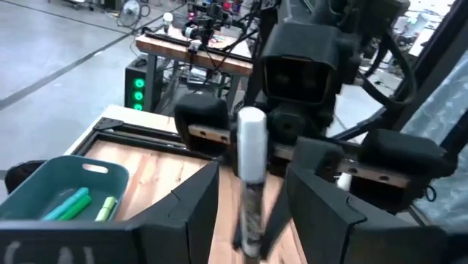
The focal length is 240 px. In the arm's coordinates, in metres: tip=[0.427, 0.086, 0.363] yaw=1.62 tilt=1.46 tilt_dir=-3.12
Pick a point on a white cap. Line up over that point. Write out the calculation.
White cap: at (252, 134)
Going straight down, the gripper lands at: (244, 215)
Error right in the picture ≈ -0.004 m
Error up in the picture ≈ 0.016 m
Picture right, in the arm's axes = (cos(yaw), sin(yaw)) = (cos(1.62), sin(1.62)) = (-0.049, 0.999)
Picture up, in the arm's axes = (-sin(yaw), cos(yaw)) = (-0.999, -0.049)
Move = error right × picture right + error up × picture up = -0.004 × (-0.049, 0.999) + 0.016 × (-0.999, -0.049) = (-0.016, -0.005) m
Goal = tip + move = (0.427, 0.086) + (-0.016, -0.005) = (0.411, 0.081) m
Length of the move = √((-0.016)² + (-0.005)²) = 0.017 m
Lined up already (within 0.02 m)? 0.017 < 0.02, so yes
